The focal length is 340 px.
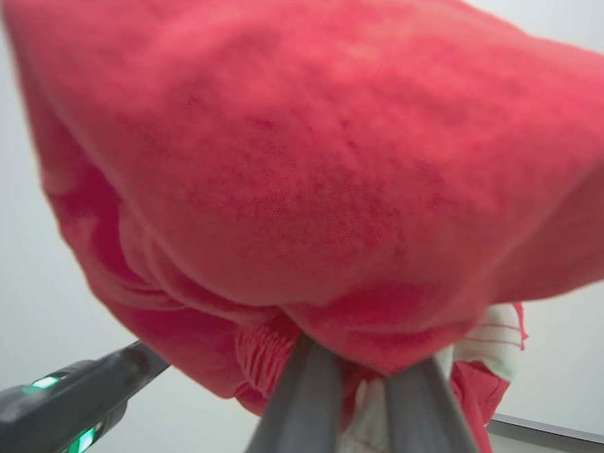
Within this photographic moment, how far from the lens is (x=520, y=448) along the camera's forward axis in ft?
2.304

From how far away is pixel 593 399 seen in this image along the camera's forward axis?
58.7cm

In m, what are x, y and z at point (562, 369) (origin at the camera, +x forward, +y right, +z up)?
(0.620, 0.547, -0.304)

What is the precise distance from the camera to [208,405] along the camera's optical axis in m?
0.779

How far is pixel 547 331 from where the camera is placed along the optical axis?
2.069 ft

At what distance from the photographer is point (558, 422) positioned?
0.639m

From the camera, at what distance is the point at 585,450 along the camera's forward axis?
0.635 metres

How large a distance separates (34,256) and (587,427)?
3.856 ft

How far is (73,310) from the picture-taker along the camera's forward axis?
2.320 feet

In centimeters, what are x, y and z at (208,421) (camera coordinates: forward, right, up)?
(77.8, -21.1, -44.4)

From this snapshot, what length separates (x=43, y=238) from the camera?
0.701 m

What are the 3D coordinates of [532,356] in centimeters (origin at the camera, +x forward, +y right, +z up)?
(65.6, 50.2, -28.6)

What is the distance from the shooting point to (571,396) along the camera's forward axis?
614 mm
